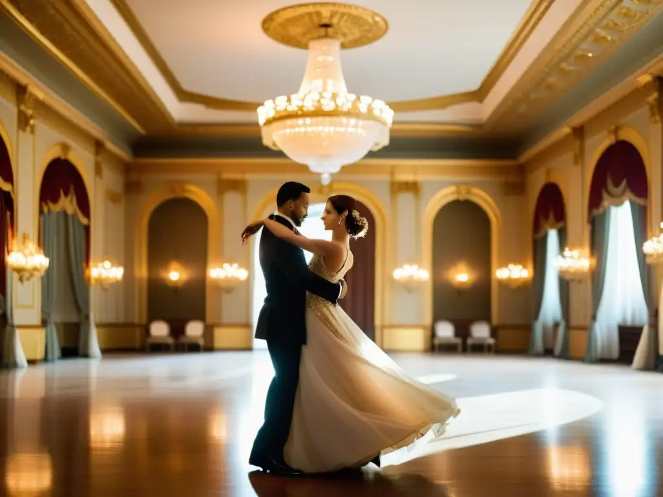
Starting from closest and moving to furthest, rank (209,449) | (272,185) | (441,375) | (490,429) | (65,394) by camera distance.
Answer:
(209,449)
(490,429)
(65,394)
(441,375)
(272,185)

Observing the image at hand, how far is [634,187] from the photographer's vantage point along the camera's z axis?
1159 cm

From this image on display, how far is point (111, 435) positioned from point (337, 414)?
2.01m

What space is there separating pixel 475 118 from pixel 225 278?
605 cm

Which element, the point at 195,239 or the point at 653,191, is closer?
the point at 653,191

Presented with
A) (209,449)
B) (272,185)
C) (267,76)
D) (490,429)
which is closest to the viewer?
(209,449)

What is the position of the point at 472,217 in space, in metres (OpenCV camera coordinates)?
(3.07, -0.68, 17.12)

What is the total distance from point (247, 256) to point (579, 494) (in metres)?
13.6

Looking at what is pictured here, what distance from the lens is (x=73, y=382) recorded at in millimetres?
9070

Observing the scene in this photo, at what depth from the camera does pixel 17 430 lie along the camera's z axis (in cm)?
536

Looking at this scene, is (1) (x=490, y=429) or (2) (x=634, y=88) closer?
(1) (x=490, y=429)

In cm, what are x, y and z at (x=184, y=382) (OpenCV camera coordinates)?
(-172, 156, 920)

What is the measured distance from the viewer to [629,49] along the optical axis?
10.7 metres

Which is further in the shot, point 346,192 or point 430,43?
point 346,192

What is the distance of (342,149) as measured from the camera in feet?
35.4

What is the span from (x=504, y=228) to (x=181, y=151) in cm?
710

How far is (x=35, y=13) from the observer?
30.6 feet

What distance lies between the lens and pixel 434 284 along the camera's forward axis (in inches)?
669

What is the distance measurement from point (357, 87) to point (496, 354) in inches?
234

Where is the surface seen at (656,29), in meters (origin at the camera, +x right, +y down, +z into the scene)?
(4.07, -2.74, 9.88)

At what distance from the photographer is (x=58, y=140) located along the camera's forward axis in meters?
13.0

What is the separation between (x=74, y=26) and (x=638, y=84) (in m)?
7.65

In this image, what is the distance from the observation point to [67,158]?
13.3 metres
